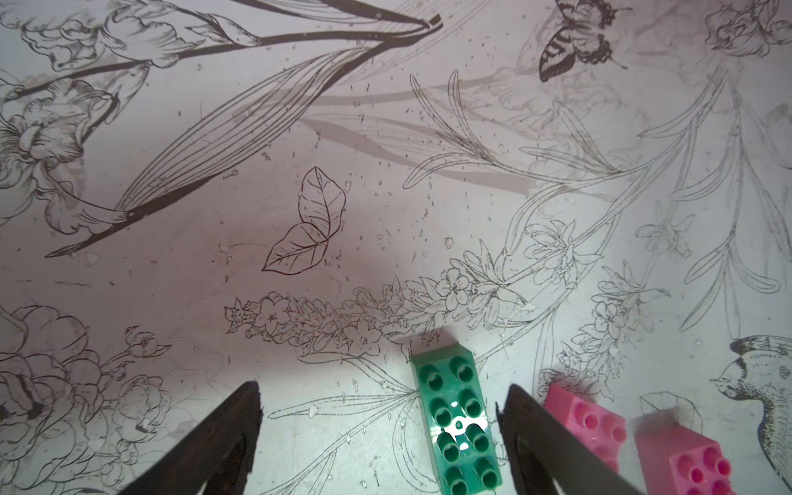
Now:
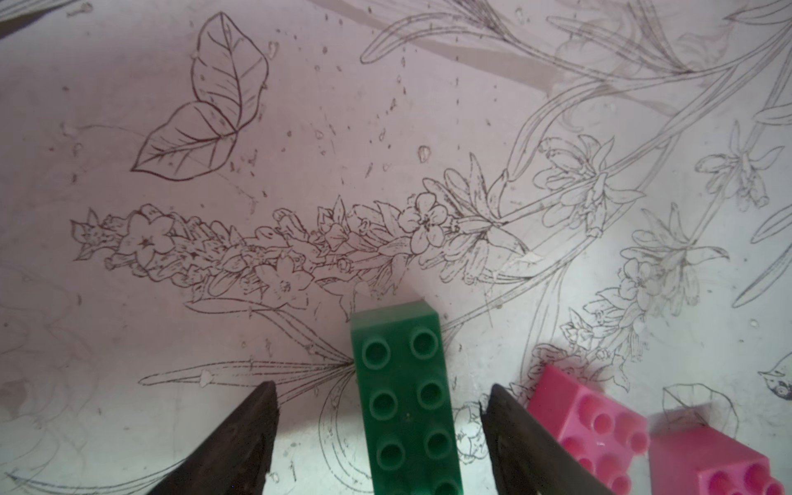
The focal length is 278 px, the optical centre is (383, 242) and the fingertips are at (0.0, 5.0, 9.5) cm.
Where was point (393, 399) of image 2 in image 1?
[449, 414]
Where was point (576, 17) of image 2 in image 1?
[538, 146]
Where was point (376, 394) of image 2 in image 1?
[438, 411]
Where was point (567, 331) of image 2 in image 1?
[562, 358]
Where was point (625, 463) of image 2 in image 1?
[613, 451]
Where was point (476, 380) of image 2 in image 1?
[500, 400]
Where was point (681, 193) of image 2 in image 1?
[628, 253]
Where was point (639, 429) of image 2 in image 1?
[619, 424]
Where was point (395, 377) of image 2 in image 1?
[449, 398]
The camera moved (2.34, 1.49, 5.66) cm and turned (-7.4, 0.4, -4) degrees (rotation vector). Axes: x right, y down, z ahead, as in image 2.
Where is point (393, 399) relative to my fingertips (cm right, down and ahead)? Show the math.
Match in image 1: (449, 414)
Lens distortion: small
Corrected for the turn = (449, 414) rotated by (7.4, -0.4, 4) degrees = (432, 371)
Parallax in x = 432 − 393 = 39 px
Pixels from centre = 432 − 383 = 49 px
Depth = (focal length × move right − pixels from centre × move ahead) ÷ parallax = (278 × 2.34 − 49 × 5.66) ÷ 39 = (650.52 − 277.34) ÷ 39 = 373.18 ÷ 39 = 9.6 cm
Right of the camera ≈ 0.3 cm
Down from the camera ≈ 5.1 cm
From the fingertips = (right, down, depth) − fingertips = (0.3, 5.1, 9.6) − (0.0, 5.0, 9.5) = (0.3, 0.1, 0.1) cm
Between the fingers? yes
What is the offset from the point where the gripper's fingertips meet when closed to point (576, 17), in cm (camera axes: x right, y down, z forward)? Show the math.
Match in image 1: (538, 146)
Lens distortion: small
Corrected for the turn = (538, 146) rotated by (7.4, -0.4, 4) degrees = (551, 116)
Parallax in y = 116 − 17 = 99 px
Pixels from centre = 116 − 242 = -126 px
Depth = (focal length × move down − pixels from centre × move ahead) ÷ parallax = (278 × 1.49 − (-126) × 5.66) ÷ 99 = (414.22 − (-713.16)) ÷ 99 = 1127.38 ÷ 99 = 11.4 cm
Right of the camera ≈ 7.9 cm
Down from the camera ≈ -8.6 cm
From the fingertips = (right, down, depth) − fingertips = (7.9, -8.6, 11.4) − (0.0, 5.0, 9.5) = (7.9, -13.6, 1.9) cm
Between the fingers? no
